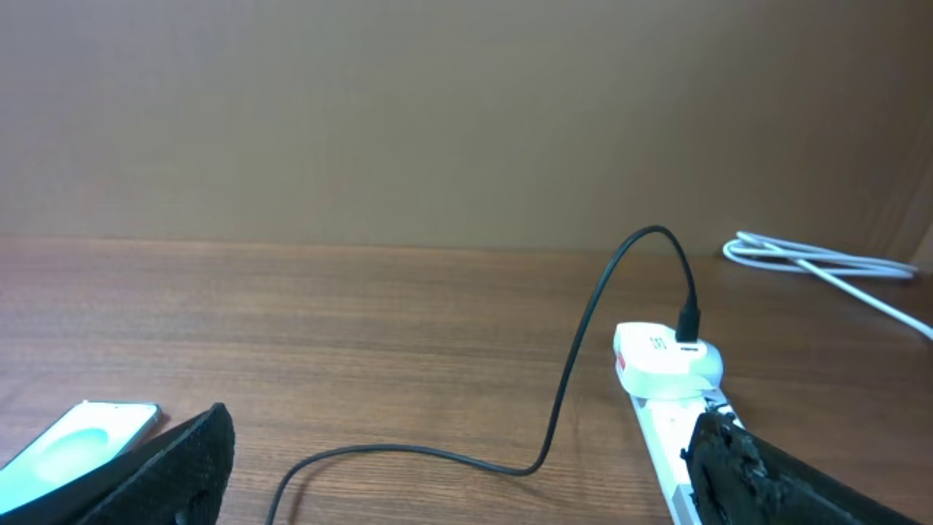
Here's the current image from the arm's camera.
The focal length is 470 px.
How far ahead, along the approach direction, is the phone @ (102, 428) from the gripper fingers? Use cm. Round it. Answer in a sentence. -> The fingertips would come level with the phone @ (102, 428) after a forward move of 18cm.
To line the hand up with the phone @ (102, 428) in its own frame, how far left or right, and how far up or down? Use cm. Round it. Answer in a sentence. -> It's 26cm to the left and 17cm down in the gripper's frame.
